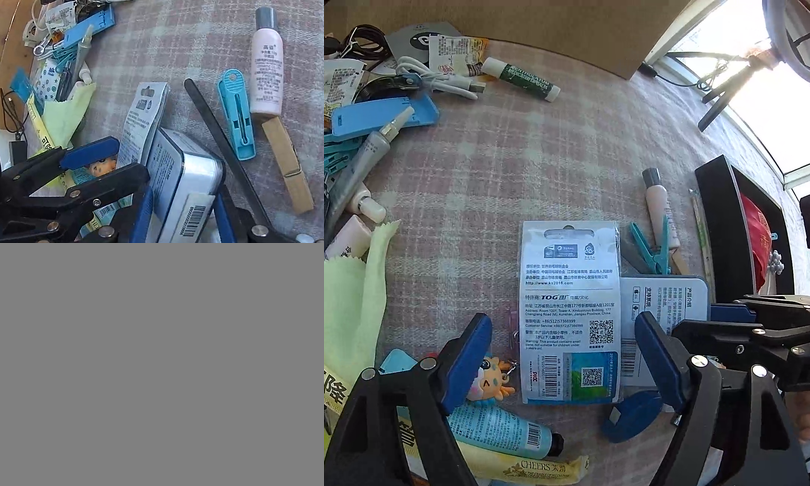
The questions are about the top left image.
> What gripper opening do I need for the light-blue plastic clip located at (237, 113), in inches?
0.6in
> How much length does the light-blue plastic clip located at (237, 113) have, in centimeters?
5.5cm
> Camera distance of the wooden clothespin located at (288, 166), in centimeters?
11.2cm
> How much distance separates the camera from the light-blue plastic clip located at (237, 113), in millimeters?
124mm
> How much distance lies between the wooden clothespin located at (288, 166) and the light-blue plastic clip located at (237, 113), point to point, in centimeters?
4.3cm
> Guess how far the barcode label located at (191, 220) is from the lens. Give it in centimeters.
11.1cm
